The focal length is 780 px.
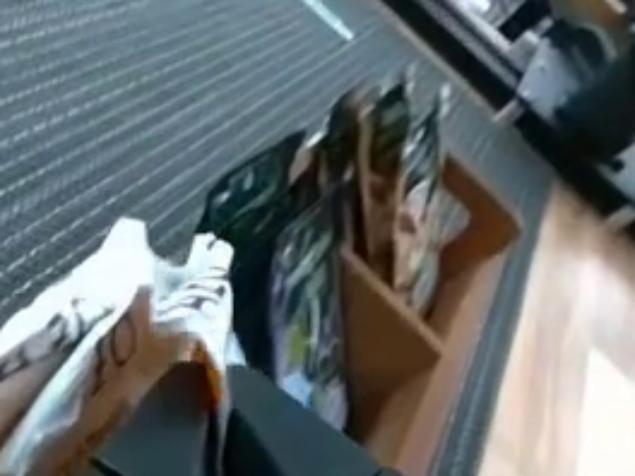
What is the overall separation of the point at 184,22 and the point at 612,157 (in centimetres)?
35.3

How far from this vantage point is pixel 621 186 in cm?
59.8

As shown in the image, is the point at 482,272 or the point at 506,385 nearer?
the point at 482,272

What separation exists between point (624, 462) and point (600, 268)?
17.6 centimetres

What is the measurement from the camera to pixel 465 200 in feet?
0.96

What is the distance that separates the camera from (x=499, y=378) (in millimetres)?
354

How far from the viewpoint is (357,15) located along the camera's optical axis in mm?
548

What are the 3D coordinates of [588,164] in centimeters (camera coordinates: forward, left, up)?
(59.9, -18.4, 5.1)

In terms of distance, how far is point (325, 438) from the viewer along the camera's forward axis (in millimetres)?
83

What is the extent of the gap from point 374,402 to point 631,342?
288 mm

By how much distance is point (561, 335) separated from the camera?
1.396 feet

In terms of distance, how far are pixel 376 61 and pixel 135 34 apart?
8.35 inches

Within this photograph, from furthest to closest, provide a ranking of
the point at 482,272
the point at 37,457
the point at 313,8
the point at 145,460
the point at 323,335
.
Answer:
the point at 313,8 > the point at 482,272 > the point at 323,335 > the point at 37,457 > the point at 145,460

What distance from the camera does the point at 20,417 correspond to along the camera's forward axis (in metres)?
0.10

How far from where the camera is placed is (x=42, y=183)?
23.9 cm

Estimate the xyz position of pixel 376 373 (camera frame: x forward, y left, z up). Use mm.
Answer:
(241, -16, -41)

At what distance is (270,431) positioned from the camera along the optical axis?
8.4 cm

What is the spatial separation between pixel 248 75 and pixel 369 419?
20.6 centimetres

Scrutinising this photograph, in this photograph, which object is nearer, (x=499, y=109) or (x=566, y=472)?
(x=566, y=472)

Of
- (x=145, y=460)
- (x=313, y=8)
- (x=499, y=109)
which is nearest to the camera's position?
(x=145, y=460)

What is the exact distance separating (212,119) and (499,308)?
168mm

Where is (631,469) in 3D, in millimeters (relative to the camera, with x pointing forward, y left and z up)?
(379, -137, -105)
